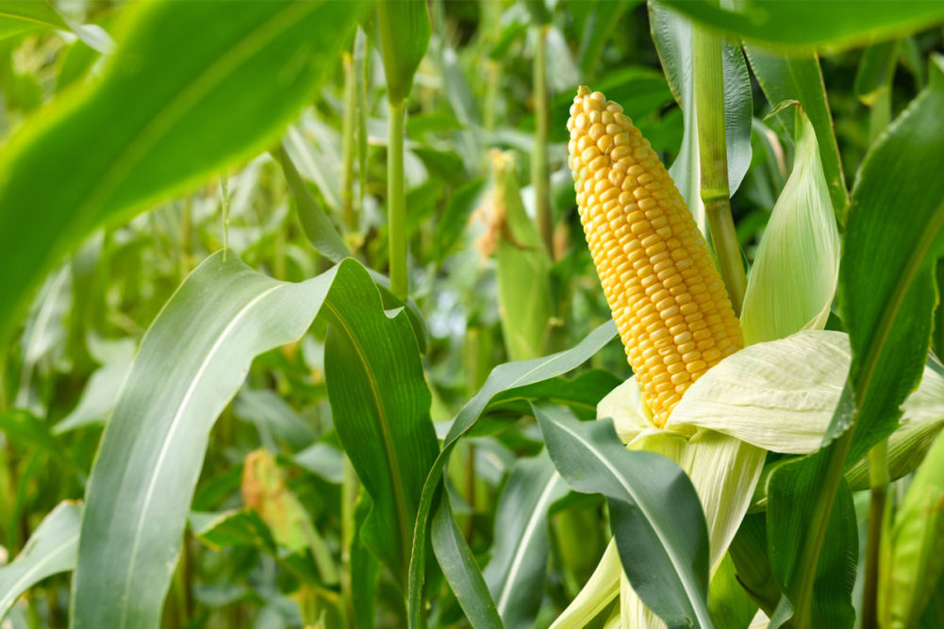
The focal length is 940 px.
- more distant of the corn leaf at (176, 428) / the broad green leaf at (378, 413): The broad green leaf
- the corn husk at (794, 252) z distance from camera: 52.7 centimetres
